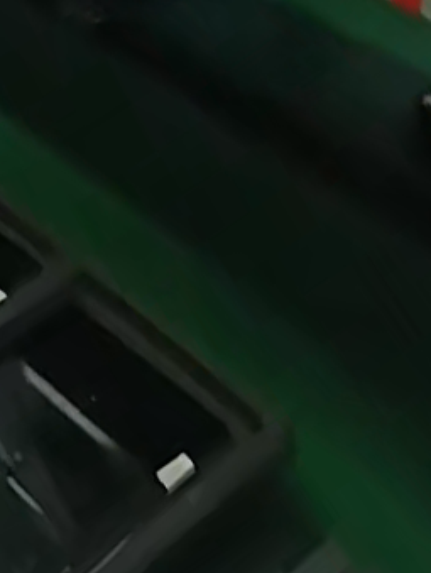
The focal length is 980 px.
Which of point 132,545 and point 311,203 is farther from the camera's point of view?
point 311,203

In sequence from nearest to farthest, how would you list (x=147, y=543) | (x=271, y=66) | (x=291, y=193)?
(x=147, y=543) < (x=291, y=193) < (x=271, y=66)

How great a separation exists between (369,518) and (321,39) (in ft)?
1.859

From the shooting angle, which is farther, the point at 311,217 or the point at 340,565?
the point at 311,217

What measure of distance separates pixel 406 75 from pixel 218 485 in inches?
24.29

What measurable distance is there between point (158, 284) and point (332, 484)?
8.11 inches

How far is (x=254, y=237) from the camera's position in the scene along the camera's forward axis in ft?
2.482

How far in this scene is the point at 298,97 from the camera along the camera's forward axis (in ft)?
3.509

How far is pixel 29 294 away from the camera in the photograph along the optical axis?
0.712 meters

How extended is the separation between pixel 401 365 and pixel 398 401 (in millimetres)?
28

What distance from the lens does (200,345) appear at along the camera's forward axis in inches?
29.67

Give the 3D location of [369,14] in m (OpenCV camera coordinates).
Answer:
(0.168, -0.297, 1.085)

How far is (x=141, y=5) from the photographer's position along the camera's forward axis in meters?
1.173

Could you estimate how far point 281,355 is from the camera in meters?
0.767

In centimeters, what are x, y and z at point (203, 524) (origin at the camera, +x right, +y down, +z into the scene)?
(-0.7, 14.7, 59.6)

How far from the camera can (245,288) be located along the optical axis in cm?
76.1

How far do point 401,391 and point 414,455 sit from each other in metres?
0.051

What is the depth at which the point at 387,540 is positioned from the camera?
749mm

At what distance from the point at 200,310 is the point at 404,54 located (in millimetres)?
472

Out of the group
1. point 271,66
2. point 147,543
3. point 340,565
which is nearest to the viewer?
point 340,565

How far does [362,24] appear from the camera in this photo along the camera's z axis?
108.8cm

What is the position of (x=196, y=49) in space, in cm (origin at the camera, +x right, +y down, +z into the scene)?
(-2.2, -26.9, 112.0)

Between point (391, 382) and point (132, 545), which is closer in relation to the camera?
point (132, 545)
